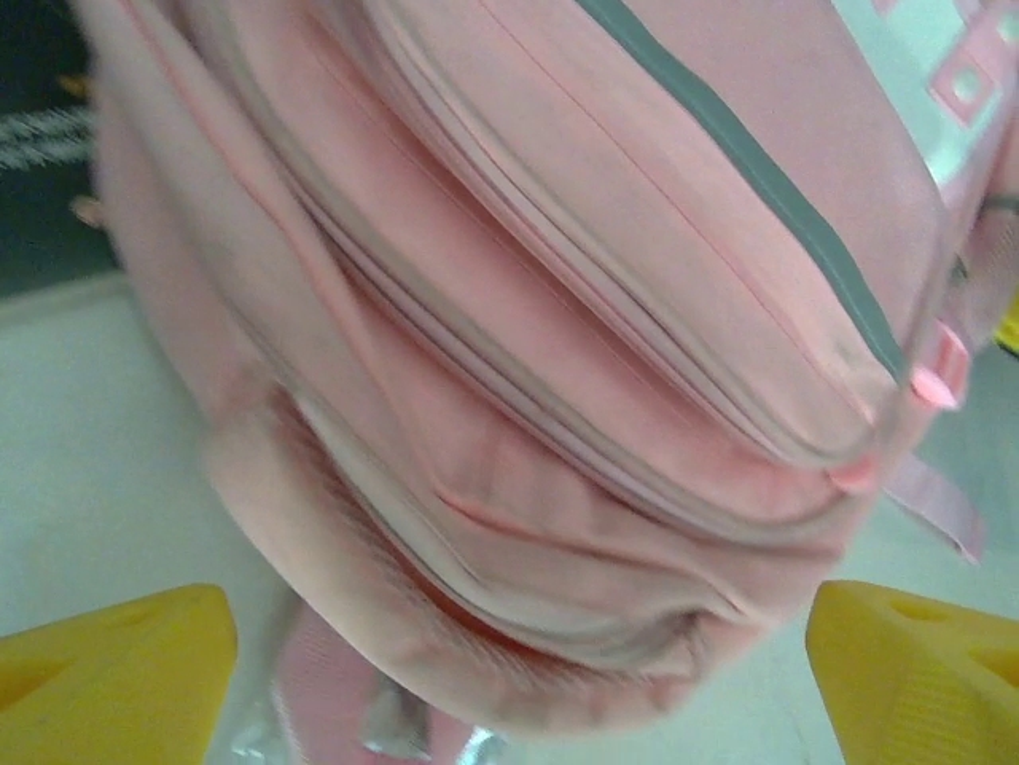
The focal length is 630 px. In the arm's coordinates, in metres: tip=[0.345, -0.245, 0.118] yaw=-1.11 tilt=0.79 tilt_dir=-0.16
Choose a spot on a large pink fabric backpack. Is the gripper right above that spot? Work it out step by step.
Large pink fabric backpack: pixel (564, 311)
Where the gripper would land: (425, 576)
Gap right in the image: about 0.032 m
Gap up in the image: about 0.058 m
Image right, in the arm's axes = (cos(yaw), sin(yaw)) = (cos(-1.11), sin(-1.11)) = (0.445, -0.896)
Image up, in the arm's axes = (-sin(yaw), cos(yaw)) = (0.896, 0.445)
Move = gap right * image right + gap up * image up = 0.032 * (0.445, -0.896) + 0.058 * (0.896, 0.445) = (0.066, -0.003) m
Target = tip + move = (0.345, -0.245) + (0.066, -0.003) = (0.411, -0.248) m
Length of the move = sqrt(0.066^2 + (-0.003)^2) = 0.066 m
Lined up (within 0.02 m)? 0.066 >= 0.02, so no
